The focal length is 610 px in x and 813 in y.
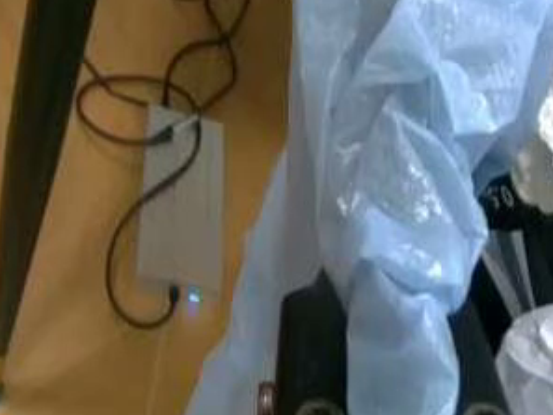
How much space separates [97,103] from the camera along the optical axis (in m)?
1.088

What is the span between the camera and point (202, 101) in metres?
1.169

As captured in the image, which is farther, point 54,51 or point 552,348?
point 54,51

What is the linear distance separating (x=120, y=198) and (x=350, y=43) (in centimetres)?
94.9

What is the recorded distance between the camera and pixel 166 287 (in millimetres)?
972

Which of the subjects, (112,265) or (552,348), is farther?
(112,265)

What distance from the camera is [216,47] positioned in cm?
124.4

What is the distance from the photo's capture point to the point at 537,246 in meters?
0.125

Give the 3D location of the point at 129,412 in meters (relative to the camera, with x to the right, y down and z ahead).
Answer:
(-0.211, 0.223, 0.873)

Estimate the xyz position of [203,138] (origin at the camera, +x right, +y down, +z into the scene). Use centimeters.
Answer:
(-12.5, -8.8, 108.9)

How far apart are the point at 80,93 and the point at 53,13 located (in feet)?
2.050

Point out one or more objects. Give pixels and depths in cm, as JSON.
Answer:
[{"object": "bag", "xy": [414, 105], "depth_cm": 8.9}]

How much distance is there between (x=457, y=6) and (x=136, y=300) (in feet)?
2.943

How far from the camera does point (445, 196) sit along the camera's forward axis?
0.278ft

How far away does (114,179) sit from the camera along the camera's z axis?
1.031 meters

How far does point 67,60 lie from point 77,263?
0.489 meters

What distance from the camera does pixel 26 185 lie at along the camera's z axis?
580 mm

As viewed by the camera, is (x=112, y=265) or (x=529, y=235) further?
(x=112, y=265)
